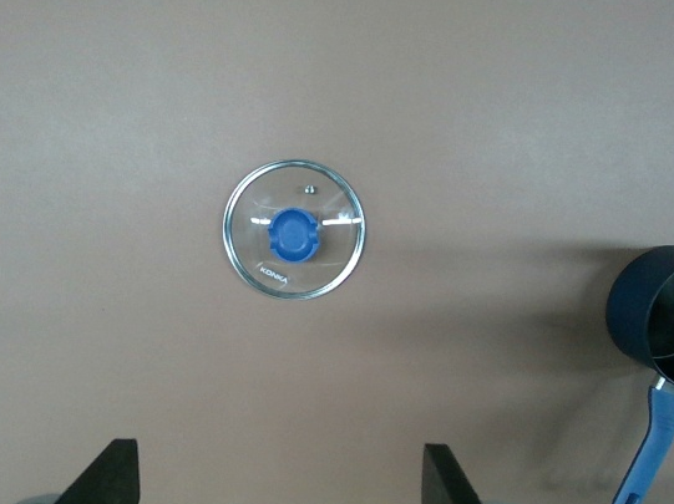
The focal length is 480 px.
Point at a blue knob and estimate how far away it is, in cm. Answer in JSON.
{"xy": [292, 228], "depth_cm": 54.5}
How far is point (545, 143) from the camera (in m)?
0.585
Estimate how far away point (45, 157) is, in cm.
57.2
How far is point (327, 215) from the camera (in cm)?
59.5
